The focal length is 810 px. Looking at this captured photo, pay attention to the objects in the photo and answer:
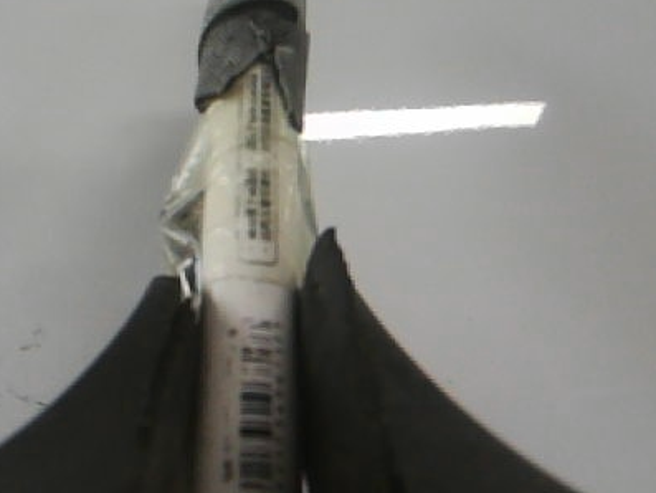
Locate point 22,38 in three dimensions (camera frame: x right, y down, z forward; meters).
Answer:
(-0.074, -0.050, 0.188)

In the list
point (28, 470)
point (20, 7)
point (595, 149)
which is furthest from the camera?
point (595, 149)

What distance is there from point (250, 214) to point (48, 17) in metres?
0.101

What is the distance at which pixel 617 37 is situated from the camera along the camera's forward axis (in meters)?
0.206

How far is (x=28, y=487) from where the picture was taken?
67 millimetres

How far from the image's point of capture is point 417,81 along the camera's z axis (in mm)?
201

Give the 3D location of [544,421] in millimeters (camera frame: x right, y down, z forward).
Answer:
(53, 42, 213)

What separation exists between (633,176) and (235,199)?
0.415ft

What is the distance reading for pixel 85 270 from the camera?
0.195 m

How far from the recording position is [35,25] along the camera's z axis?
0.616 ft

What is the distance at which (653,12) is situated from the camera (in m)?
0.207

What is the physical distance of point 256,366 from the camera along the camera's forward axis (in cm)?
11.0

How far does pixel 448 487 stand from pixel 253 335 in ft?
0.147

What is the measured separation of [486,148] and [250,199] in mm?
99

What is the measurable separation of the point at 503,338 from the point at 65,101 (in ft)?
0.402

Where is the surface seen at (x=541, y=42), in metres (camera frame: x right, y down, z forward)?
(0.053, -0.051, 0.204)

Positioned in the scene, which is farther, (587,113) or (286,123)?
(587,113)

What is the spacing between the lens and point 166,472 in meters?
0.085

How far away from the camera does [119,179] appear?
0.637 feet

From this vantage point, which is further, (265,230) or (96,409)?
(265,230)

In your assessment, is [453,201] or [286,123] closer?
[286,123]

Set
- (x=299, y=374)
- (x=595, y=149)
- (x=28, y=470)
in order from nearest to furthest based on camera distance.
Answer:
(x=28, y=470) → (x=299, y=374) → (x=595, y=149)
